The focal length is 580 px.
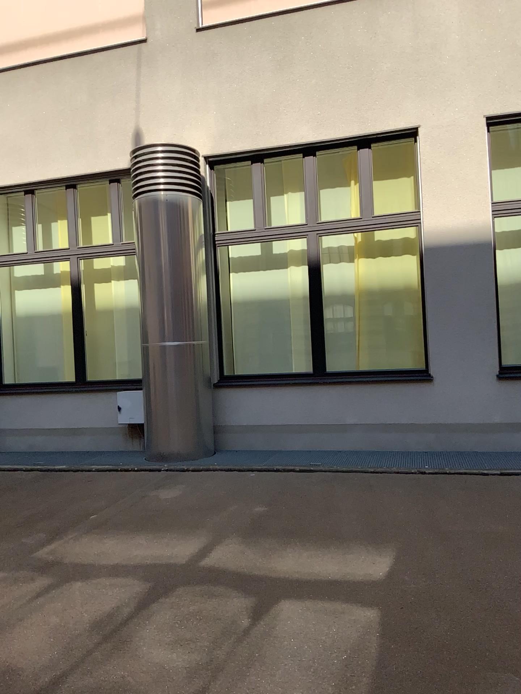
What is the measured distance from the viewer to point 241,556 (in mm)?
3684

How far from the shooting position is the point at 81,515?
15.5 ft

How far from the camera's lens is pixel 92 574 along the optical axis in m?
3.52

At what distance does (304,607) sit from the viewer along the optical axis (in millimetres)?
2969

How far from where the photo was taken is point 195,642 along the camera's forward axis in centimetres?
268

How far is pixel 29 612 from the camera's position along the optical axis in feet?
10.1

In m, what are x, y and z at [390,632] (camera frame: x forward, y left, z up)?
(2.70, -0.60, -1.34)

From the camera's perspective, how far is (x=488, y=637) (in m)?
2.62

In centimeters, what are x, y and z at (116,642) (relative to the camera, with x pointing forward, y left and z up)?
(271, 68, -140)

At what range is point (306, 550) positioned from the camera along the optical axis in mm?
3727

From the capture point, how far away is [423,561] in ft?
11.4

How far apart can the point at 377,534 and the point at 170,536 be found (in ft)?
4.73

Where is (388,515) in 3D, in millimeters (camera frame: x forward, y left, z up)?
(4332, -948, -1277)

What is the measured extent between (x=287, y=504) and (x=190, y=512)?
2.61 ft
